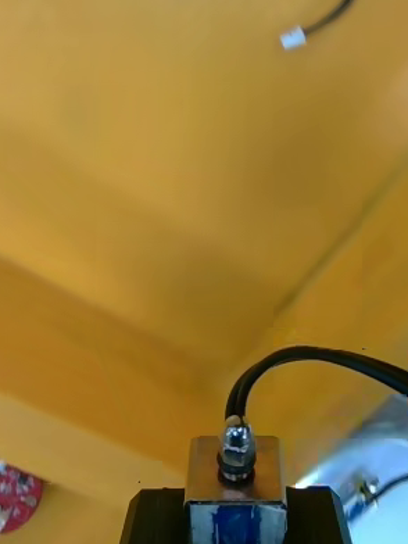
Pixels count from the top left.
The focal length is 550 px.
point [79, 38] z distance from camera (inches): 7.7
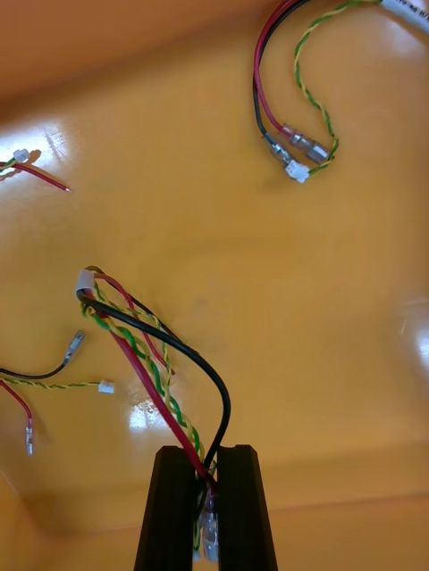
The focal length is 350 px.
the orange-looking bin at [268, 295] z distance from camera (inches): 6.7
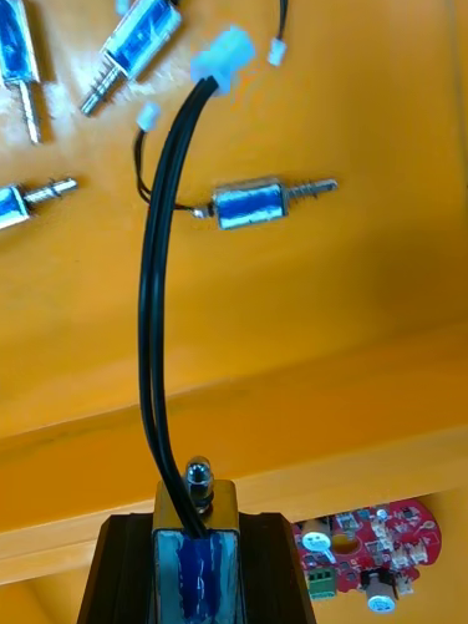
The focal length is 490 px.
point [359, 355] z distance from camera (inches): 9.8
